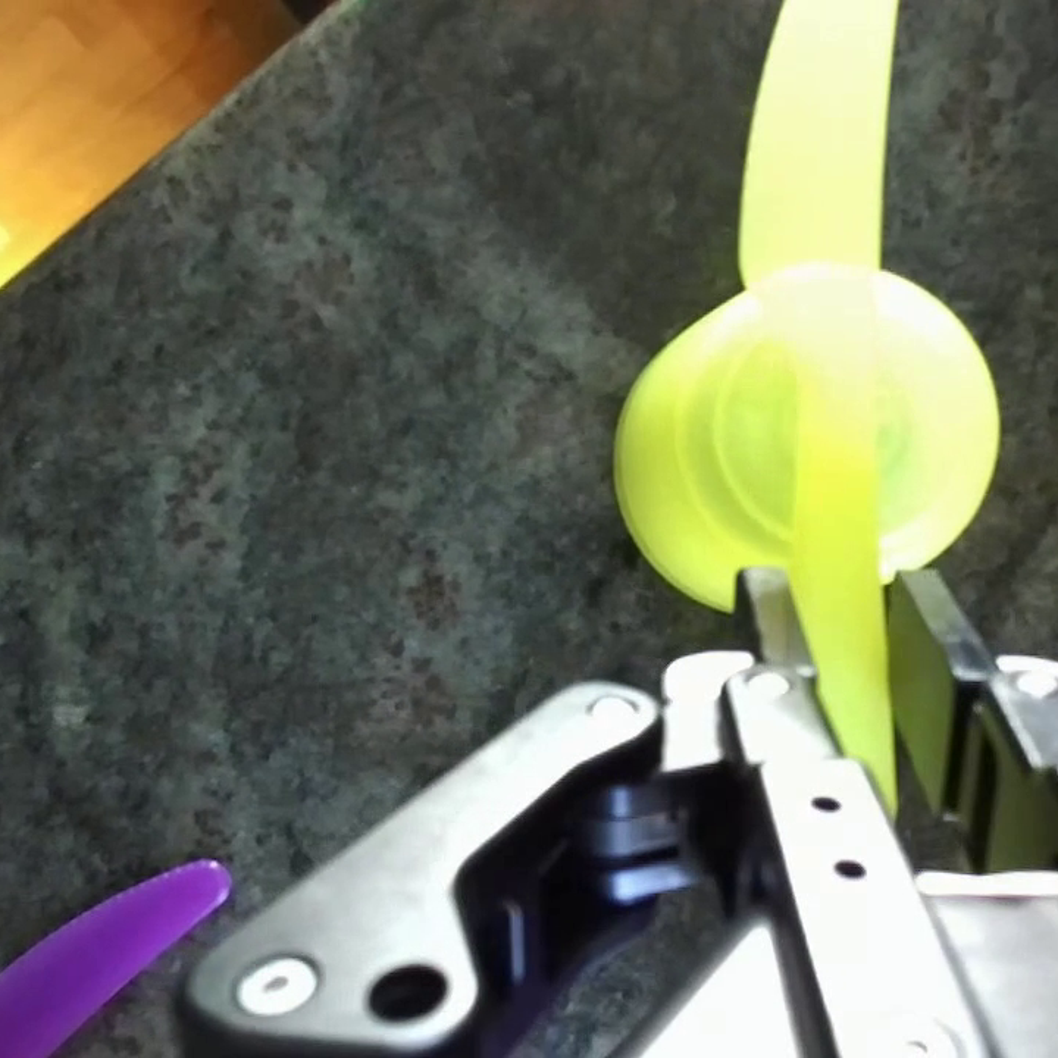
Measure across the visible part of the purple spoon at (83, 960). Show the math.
True size ≈ 2.0 cm
Endpoints: (58, 930), (112, 995)
Size in the image = √((112 - 58)² + (995 - 930)²) = 85 px
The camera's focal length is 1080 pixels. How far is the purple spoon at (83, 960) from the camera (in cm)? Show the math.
Distance = focal length × true size / size in the image = 1080 × 2.0 / 85 = 25.4 cm
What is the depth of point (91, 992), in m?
0.255
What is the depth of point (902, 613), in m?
0.163
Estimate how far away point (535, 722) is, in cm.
11.9
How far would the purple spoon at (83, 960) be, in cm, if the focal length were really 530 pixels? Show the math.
Distance = focal length × true size / size in the image = 530 × 2.0 / 85 = 12.5 cm
